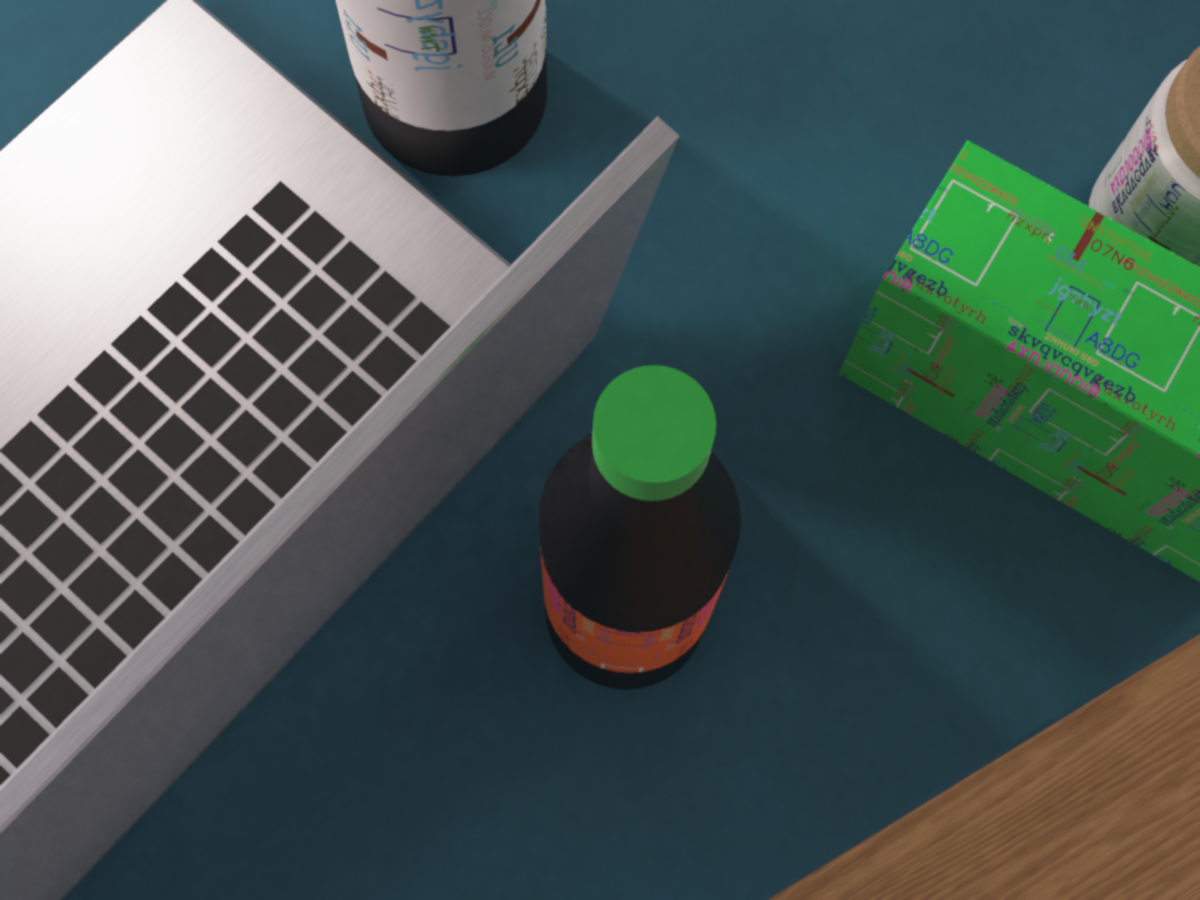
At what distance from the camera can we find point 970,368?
593 mm

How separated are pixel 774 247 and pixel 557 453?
122mm

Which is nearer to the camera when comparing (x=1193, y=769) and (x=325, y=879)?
(x=325, y=879)

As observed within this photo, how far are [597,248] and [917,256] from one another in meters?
0.136

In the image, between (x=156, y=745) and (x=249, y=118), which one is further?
(x=249, y=118)

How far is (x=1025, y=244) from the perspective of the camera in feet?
1.883

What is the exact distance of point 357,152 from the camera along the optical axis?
0.675 metres

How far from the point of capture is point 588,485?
462 millimetres

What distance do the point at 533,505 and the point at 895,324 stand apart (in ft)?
0.502

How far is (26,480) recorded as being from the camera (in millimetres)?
634

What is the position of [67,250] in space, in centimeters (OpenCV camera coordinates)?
(-20.7, -7.8, 66.1)

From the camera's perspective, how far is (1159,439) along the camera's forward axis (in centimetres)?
55.9

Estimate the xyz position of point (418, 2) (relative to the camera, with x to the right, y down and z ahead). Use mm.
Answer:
(-60, -148, 561)

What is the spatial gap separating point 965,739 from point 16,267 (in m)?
0.403

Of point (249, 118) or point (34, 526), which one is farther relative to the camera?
point (249, 118)

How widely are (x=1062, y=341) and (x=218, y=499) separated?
1.011 ft

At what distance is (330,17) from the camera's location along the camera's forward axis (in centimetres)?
70.6

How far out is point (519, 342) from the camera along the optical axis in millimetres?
502

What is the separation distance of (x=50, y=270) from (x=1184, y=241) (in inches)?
16.88

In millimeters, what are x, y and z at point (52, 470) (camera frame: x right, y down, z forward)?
(-204, 8, 635)

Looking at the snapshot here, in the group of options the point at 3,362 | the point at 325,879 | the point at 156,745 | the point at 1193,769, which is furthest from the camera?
the point at 1193,769

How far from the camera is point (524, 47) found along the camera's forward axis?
0.619 metres

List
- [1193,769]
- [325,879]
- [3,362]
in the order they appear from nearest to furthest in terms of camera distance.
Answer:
[325,879] → [3,362] → [1193,769]
